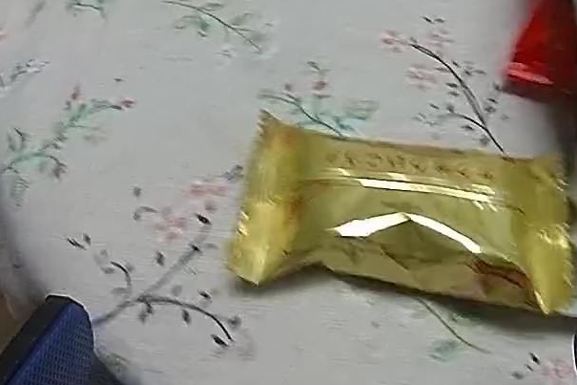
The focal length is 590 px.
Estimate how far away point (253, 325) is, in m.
0.148
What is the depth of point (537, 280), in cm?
14.3
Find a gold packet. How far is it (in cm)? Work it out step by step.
Pixel: (469, 224)
Edges: (398, 285), (417, 145)
Size in pixels = √((417 − 398)² + (285 − 145)²) = 141 px
Physical size ≈ 3.8 cm
Depth = focal length × physical size ÷ size in pixels = 590 × 3.8 ÷ 141 = 15.9 cm
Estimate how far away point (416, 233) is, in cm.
14.5
